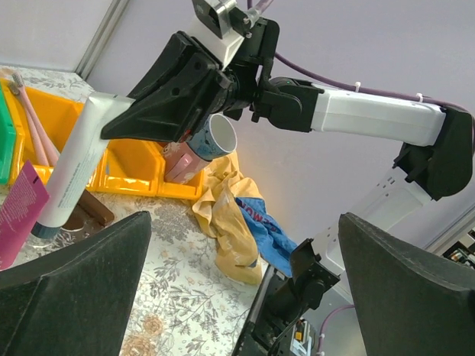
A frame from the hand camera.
<question>Give the lateral move that would center the gripper on the white tube seen at (105,105). Give it in cm. Just the number. Use signs: + is right.</question>
<answer>-12.6</answer>
<question>How far ahead along the tool axis is the white tube seen at (105,105) from the TCP (cm)? Just the number.</question>
<answer>15.3</answer>
